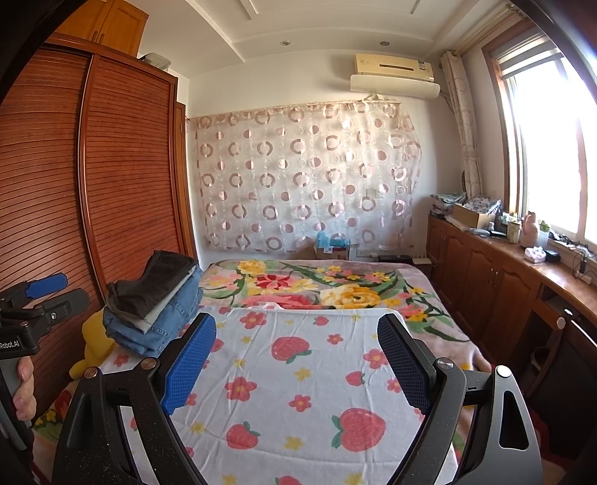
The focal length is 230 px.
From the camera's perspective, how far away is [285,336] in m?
0.497

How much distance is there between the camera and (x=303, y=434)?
270mm

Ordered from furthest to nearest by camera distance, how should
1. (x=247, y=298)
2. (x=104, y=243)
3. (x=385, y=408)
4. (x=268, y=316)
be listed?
(x=247, y=298), (x=104, y=243), (x=268, y=316), (x=385, y=408)

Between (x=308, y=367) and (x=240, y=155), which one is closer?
(x=308, y=367)

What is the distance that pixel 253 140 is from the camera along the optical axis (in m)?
2.000

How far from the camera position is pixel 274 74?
1777mm

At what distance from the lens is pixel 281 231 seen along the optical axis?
2.253 m

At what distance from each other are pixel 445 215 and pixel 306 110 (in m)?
1.565

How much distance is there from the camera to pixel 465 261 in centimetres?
141.1

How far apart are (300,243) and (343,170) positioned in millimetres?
807

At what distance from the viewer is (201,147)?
6.822ft

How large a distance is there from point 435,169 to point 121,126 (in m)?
2.449

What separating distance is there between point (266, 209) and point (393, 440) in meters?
2.136

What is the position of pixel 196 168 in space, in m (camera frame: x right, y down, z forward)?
(-1.030, -0.920, 2.157)

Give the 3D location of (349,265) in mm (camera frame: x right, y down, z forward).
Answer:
(352, 53, 1544)

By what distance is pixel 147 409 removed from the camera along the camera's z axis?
52 millimetres

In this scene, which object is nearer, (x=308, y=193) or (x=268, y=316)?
(x=268, y=316)
